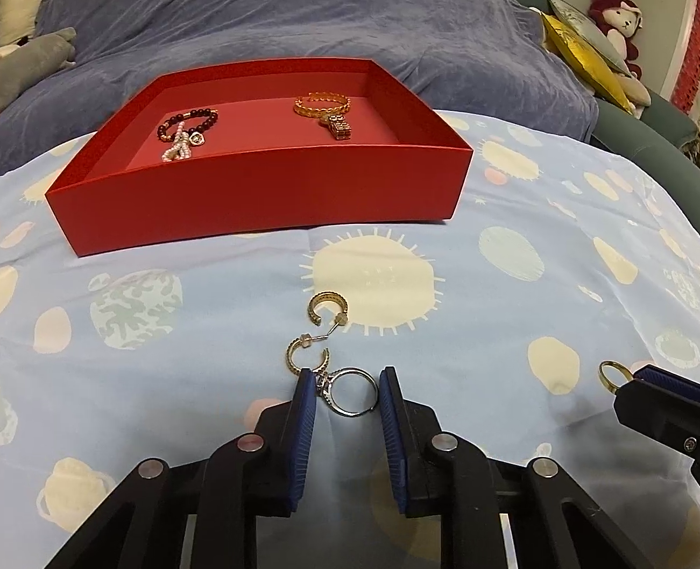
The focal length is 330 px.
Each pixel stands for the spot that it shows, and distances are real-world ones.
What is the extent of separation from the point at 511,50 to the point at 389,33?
45.4cm

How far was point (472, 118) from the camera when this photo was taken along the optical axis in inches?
13.90

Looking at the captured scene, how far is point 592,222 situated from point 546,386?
19.1 centimetres

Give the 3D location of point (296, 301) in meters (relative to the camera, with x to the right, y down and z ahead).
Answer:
(-0.024, 0.007, 0.150)

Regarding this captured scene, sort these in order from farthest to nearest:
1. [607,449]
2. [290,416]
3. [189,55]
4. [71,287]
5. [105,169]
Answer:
1. [189,55]
2. [105,169]
3. [71,287]
4. [607,449]
5. [290,416]

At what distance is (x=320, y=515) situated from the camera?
9.2 cm

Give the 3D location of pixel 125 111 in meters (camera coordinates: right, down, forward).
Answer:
(-0.188, -0.148, 0.207)

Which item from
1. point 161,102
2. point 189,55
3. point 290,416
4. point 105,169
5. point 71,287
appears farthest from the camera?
point 189,55

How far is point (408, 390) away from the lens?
0.419 ft

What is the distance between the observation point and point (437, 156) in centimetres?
16.0

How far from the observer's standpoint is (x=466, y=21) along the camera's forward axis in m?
0.872

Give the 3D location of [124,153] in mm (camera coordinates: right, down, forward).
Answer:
(-186, -111, 215)

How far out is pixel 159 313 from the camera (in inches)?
5.36

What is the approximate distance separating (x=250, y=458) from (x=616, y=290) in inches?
9.57

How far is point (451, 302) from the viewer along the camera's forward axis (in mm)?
159

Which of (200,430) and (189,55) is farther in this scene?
(189,55)

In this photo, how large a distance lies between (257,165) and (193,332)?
0.268 ft

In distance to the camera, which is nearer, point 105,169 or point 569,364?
point 569,364

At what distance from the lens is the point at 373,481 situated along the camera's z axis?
10.2 centimetres

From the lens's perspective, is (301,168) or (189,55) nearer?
(301,168)

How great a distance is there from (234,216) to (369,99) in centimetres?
24.4

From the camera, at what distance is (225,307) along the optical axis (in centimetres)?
14.3

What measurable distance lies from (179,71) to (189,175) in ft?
0.802
